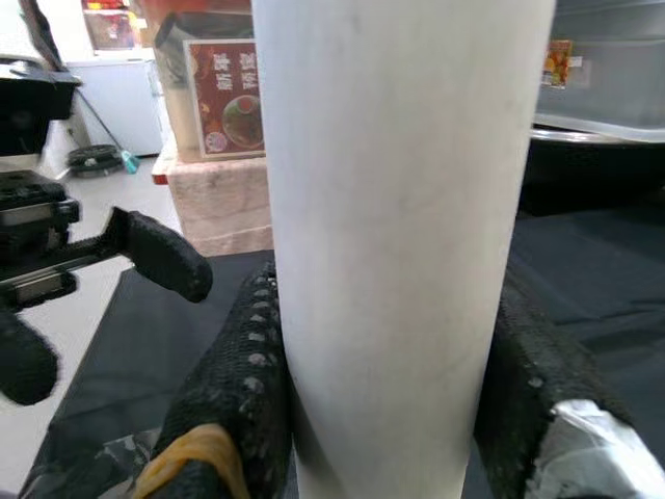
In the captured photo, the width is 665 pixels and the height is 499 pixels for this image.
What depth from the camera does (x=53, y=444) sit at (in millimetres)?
250

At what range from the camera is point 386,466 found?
67 mm

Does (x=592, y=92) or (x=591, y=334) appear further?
(x=592, y=92)

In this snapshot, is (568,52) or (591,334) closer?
(591,334)

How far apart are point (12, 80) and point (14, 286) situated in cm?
9.2

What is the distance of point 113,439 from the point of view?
0.25 meters

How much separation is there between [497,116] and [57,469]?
0.954ft

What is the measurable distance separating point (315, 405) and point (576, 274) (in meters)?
0.41

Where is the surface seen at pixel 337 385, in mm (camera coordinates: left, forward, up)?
(-1, 62, -21)

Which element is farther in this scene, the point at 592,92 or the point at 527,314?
the point at 592,92

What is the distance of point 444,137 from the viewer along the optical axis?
52 mm

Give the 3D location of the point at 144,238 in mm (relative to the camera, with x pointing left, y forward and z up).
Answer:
(95, 212, 3)

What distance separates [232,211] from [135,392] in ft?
1.53

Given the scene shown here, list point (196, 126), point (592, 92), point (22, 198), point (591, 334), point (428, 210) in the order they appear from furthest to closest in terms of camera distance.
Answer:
point (196, 126), point (592, 92), point (591, 334), point (22, 198), point (428, 210)

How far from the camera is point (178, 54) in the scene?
631mm

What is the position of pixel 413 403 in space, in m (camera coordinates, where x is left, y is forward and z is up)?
(-0.012, 0.061, -0.023)

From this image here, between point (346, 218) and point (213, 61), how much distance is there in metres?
0.66

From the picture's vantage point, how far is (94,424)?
0.26 m

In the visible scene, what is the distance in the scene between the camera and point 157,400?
0.27m

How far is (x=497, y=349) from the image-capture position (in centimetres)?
6.5

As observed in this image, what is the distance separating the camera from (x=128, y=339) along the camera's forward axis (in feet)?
1.07

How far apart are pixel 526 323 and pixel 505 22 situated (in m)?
0.04

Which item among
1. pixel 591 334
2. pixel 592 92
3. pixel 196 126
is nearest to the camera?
pixel 591 334
